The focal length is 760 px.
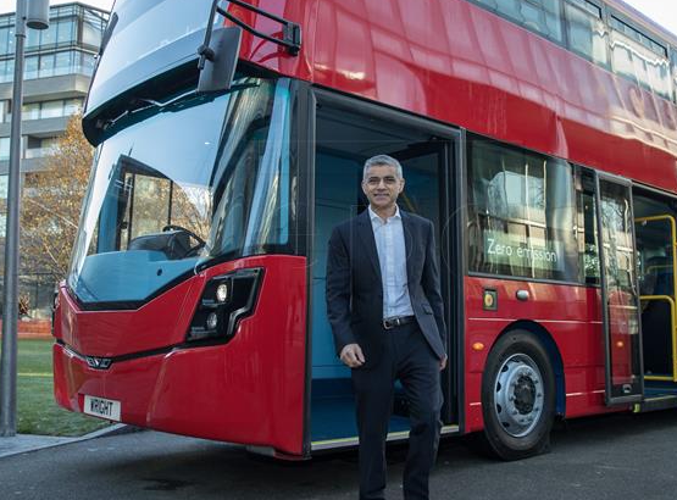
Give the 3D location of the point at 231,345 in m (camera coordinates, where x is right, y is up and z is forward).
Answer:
(-0.59, -0.52, 4.25)

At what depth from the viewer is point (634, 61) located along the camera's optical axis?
26.5 ft

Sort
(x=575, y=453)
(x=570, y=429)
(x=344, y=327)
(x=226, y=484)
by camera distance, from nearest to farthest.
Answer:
1. (x=344, y=327)
2. (x=226, y=484)
3. (x=575, y=453)
4. (x=570, y=429)

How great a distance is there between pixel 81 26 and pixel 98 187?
163ft

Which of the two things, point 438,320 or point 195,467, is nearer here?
point 438,320

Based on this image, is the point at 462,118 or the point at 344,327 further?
the point at 462,118

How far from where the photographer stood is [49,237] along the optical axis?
26417 mm

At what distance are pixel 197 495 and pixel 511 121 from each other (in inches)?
147

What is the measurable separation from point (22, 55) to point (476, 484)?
6.48m

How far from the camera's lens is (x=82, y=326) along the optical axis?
5.11 meters

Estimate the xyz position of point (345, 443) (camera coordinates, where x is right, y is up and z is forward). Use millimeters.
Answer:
(49, -1175, 4676)

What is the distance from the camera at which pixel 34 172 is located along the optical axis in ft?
97.8

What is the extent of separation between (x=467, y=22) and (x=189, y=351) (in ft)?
11.3

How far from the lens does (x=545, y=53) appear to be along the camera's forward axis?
6698mm

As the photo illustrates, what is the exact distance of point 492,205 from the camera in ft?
19.8

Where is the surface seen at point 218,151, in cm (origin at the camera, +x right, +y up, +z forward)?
(-71, 59, 461)

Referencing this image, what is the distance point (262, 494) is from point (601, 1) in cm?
600

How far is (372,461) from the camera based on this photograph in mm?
3951

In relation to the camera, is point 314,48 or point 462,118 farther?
point 462,118

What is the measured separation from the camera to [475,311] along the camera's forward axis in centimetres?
564

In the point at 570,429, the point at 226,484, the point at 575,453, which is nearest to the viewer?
the point at 226,484

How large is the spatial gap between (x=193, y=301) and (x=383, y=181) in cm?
130

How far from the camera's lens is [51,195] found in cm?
2621
